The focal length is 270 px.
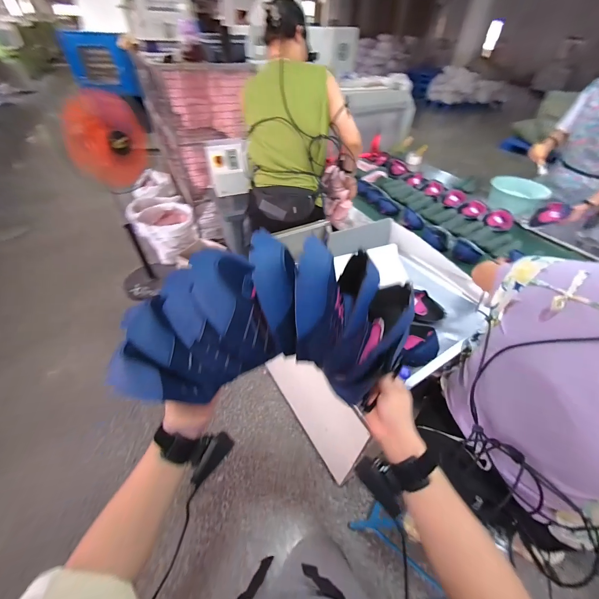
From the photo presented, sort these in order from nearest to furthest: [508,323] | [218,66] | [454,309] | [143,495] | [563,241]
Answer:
[143,495] → [508,323] → [454,309] → [563,241] → [218,66]

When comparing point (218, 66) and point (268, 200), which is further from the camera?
point (218, 66)

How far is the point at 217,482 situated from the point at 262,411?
37.4 cm

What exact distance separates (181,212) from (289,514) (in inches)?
95.25

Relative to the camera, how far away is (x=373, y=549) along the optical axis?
1097 millimetres

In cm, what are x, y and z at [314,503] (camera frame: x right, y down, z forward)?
(6.8, 91.7, 120.1)

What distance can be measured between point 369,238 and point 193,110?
1.69 m

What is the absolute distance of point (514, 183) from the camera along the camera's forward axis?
64.91 inches

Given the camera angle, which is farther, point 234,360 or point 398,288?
point 398,288

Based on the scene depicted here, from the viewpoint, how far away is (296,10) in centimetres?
104.0

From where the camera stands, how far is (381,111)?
2.11 metres

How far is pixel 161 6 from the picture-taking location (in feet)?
5.90

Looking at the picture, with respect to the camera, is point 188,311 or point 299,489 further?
point 299,489

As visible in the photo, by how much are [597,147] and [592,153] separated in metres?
0.03

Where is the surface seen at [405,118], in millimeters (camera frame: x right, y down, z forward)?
(881, -1498, 2219)

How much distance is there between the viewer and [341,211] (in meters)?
1.51

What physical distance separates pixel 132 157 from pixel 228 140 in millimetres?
555

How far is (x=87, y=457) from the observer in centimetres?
130.0

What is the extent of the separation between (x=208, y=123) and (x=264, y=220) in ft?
4.37

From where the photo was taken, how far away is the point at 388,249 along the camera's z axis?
51.48 inches

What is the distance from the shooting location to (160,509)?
34.6 cm

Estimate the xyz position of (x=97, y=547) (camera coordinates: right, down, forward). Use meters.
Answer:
(-0.230, 0.283, 0.305)

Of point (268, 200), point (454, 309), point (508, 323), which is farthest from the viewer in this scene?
point (268, 200)
